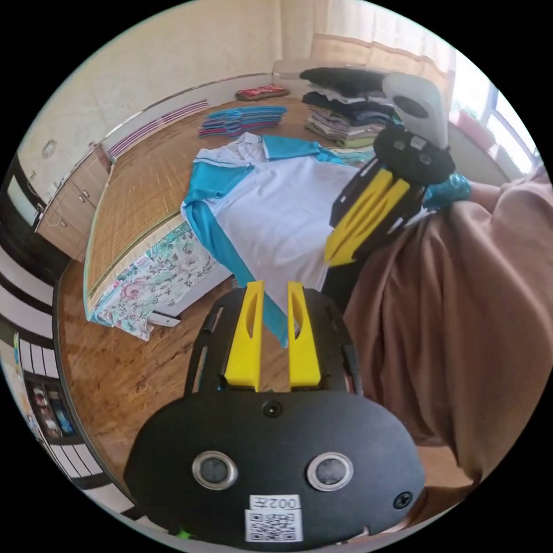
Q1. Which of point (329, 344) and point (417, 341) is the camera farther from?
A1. point (417, 341)

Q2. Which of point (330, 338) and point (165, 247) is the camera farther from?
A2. point (165, 247)

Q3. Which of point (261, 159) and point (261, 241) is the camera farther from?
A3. point (261, 159)

